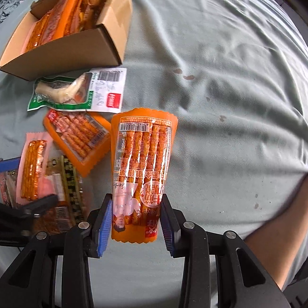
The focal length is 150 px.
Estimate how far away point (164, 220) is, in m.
0.09
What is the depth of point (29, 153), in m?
0.17
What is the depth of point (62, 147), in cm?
16.6
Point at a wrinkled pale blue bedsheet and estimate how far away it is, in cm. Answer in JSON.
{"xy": [231, 95], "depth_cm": 14.5}
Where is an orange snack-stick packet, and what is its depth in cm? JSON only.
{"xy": [142, 166], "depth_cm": 10.0}
